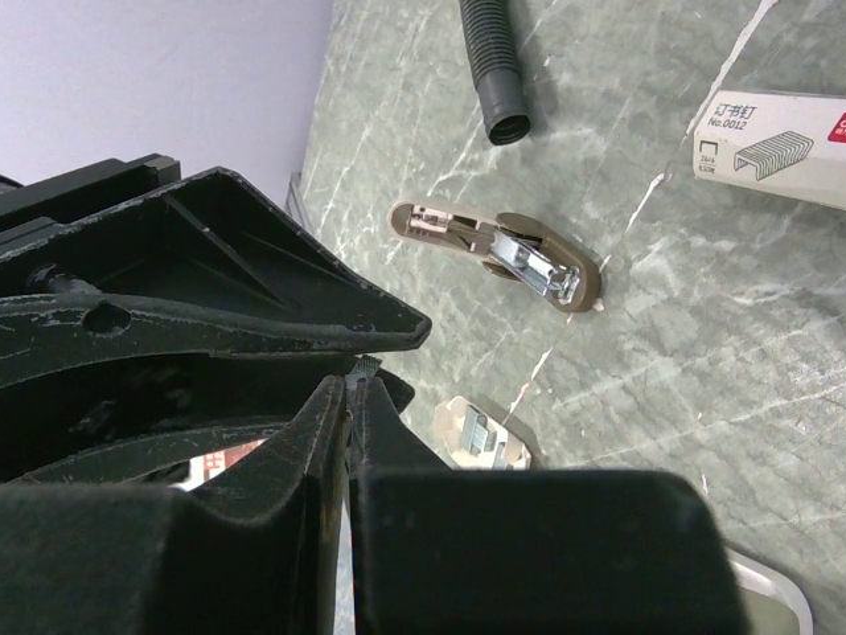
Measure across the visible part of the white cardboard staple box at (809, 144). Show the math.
True size ≈ 2.9 cm
Endpoints: (806, 200), (813, 96)
Size in pixels = √((813 − 806)² + (200 − 96)²) = 104 px
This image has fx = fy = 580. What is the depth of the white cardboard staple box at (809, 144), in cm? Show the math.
Depth = focal length × true size ÷ size in pixels = 580 × 2.9 ÷ 104 = 16.2 cm
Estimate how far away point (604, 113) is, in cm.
25.5
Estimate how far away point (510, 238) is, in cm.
28.5
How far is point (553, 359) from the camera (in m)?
0.29
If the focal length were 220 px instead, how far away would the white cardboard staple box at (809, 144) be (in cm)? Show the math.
Depth = focal length × true size ÷ size in pixels = 220 × 2.9 ÷ 104 = 6.1 cm
